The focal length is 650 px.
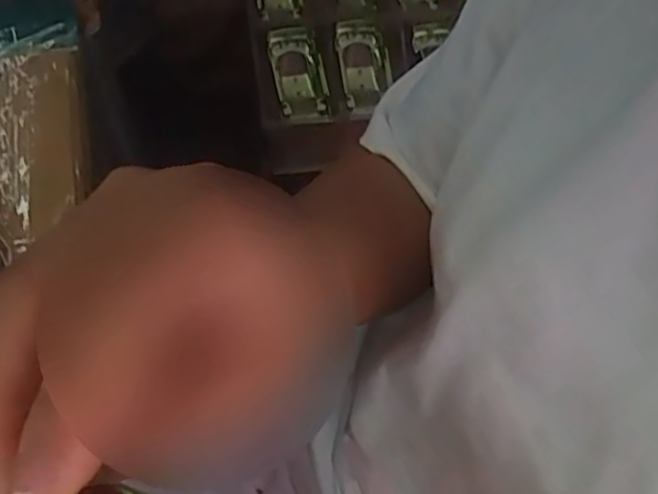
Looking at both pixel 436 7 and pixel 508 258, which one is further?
pixel 436 7

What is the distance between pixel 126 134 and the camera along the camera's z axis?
3.324 ft

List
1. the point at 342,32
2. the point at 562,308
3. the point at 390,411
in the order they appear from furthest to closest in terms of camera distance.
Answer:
1. the point at 342,32
2. the point at 390,411
3. the point at 562,308

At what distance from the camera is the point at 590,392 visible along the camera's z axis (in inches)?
8.67

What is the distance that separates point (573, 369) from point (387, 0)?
0.62 metres

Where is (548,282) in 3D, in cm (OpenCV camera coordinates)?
(7.5, 1.2, 22.7)

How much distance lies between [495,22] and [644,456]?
172 mm

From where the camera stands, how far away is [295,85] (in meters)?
0.71

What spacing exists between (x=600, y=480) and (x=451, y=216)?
11.5cm

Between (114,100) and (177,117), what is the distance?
0.16 metres

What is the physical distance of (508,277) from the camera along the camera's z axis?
0.23 meters

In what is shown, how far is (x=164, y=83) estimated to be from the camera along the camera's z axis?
982 millimetres

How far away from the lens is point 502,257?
23.6 centimetres

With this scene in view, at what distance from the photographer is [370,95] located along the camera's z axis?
2.336 ft

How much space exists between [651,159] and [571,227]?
32 millimetres

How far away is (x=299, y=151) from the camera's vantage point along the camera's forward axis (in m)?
0.66

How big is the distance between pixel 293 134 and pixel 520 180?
42.3 centimetres

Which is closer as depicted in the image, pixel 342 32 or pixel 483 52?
pixel 483 52

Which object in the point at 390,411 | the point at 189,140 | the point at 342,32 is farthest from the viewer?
the point at 189,140

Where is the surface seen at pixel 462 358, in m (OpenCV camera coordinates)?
(0.052, 0.043, 0.255)

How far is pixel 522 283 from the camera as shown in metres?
0.23

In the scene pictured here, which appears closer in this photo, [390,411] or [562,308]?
[562,308]

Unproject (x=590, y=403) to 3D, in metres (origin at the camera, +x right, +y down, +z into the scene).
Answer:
(0.088, 0.052, 0.220)
